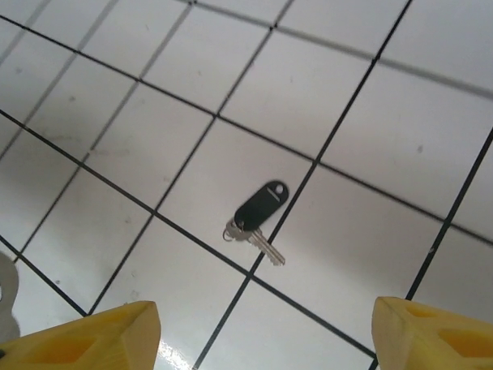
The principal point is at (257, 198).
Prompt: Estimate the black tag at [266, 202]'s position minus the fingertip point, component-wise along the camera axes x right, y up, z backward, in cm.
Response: [0.5, 3.1, -15.5]

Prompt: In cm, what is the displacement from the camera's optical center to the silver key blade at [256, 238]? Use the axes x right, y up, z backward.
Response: [-0.1, -3.1, -24.3]

